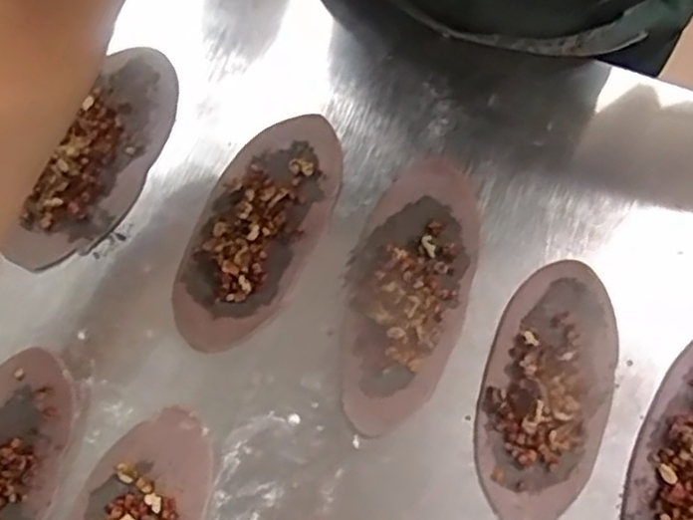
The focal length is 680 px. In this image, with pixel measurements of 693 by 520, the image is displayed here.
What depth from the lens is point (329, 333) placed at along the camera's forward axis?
502 millimetres

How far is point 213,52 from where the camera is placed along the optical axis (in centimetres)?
100.2

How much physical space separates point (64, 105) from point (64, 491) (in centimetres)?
26.9

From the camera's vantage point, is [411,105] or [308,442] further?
[411,105]

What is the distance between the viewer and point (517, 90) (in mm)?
536

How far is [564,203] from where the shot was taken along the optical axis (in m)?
0.517

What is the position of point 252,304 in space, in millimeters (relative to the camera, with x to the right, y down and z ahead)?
(-70, 33, 503)

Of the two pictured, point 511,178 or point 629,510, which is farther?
point 511,178

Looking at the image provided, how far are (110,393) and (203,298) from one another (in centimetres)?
9.5

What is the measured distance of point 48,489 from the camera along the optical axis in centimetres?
47.2

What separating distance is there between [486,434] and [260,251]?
0.209 m

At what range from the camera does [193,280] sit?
50.5 cm

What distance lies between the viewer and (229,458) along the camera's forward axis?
48.2cm

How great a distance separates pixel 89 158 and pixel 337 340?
0.232 meters

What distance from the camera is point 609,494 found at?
47.4cm

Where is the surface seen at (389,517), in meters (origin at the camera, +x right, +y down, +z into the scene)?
(0.030, 0.179, 0.473)

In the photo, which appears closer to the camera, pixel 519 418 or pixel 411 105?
pixel 519 418

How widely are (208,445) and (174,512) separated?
0.160 feet

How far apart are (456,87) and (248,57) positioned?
0.580 m

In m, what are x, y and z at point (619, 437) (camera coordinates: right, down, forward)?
(0.195, 0.127, 0.484)

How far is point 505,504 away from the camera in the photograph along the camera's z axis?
1.549 feet
